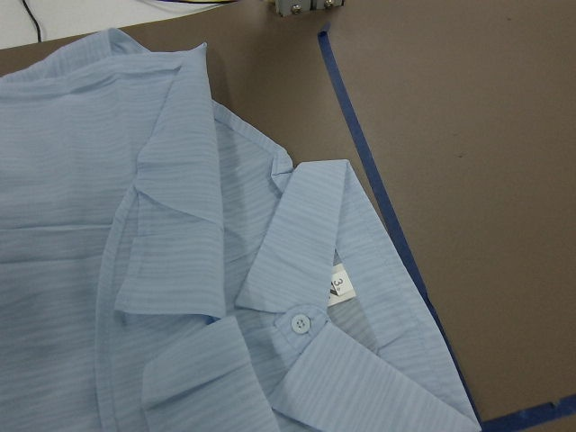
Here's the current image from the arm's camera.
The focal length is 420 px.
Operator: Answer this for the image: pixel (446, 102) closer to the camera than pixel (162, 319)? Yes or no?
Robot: No.
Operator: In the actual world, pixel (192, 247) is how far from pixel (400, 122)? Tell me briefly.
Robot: I'd say 199 millimetres.
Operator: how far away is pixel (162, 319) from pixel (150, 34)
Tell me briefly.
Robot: Roughly 274 millimetres in a straight line.
